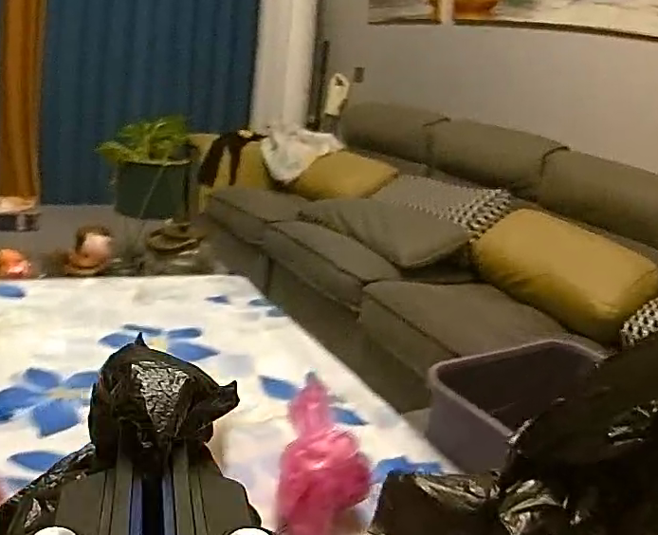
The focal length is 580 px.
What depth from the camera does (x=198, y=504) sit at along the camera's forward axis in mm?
87

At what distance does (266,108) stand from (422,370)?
2.320 metres

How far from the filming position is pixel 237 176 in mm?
2862

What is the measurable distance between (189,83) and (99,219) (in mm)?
1837

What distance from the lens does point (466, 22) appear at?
8.542ft

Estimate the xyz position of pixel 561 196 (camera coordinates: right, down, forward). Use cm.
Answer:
(88.6, -25.8, 203.2)

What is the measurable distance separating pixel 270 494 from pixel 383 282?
57.52 inches

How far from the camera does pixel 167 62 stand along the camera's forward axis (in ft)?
10.562

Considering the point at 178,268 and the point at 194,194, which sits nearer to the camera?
the point at 178,268

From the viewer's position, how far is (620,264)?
164.3 cm

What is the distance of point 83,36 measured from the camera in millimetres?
2887

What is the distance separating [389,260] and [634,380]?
5.762ft

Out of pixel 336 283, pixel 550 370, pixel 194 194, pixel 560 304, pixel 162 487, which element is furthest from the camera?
pixel 194 194

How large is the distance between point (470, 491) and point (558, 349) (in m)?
0.414

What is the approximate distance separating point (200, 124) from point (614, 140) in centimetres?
243.3

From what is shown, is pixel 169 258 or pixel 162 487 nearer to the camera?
pixel 162 487

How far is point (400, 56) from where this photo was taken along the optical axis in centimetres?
301.5

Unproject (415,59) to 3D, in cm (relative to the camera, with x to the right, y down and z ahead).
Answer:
(50.8, -107.8, 292.2)

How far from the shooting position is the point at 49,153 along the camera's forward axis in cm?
298.0

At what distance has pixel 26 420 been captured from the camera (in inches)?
14.48

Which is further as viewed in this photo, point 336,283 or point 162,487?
point 336,283

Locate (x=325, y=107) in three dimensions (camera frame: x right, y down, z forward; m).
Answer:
(0.011, -0.974, 3.491)

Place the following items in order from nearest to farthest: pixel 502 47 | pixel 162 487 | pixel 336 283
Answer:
pixel 162 487
pixel 336 283
pixel 502 47
